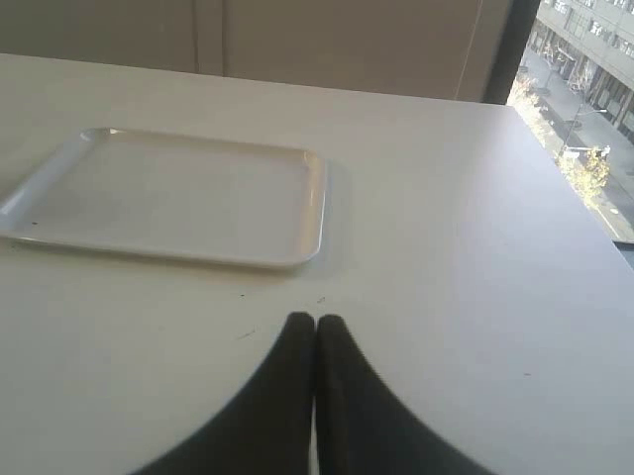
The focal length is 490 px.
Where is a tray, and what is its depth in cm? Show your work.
Position in the image: (135, 192)
Edges: (26, 180), (322, 212)
Size in the image = √((322 − 26)² + (212 − 180)²) = 298 px
Real size ≈ 27.7 cm
Depth = focal length × real size / size in the image = 490 × 27.7 / 298 = 45.5 cm
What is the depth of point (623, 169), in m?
1.67
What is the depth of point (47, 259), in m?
0.37
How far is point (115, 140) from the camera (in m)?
0.54
